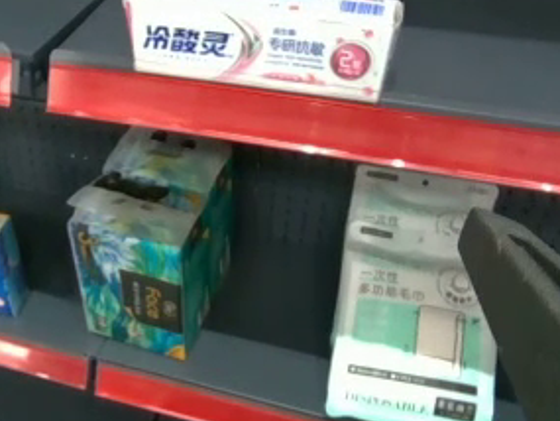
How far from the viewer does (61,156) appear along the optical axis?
899 mm

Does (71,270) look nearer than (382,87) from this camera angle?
No

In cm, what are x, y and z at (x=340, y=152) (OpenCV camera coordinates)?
(4.2, -4.2, 49.2)

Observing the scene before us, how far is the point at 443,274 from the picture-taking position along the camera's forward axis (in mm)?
777

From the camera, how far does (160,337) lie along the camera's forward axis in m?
0.74

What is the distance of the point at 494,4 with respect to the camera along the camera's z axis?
64.2 cm

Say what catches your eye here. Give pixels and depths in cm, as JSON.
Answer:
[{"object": "white pack", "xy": [419, 313], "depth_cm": 75.3}, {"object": "green box", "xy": [154, 242], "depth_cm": 65.0}]

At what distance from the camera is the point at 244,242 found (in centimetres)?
92.6

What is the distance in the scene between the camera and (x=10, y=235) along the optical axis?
738mm

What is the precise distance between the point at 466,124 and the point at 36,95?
33.0 centimetres

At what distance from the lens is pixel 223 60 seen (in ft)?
1.60

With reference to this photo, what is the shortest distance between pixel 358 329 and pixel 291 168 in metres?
0.24

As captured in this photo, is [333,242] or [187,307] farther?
[333,242]

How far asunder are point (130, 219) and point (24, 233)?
1.040 ft

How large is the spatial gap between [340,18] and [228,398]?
0.44m

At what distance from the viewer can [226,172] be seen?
0.77 m

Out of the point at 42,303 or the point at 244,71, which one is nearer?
the point at 244,71

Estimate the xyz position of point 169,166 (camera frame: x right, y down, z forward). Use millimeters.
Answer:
(-126, -50, 727)
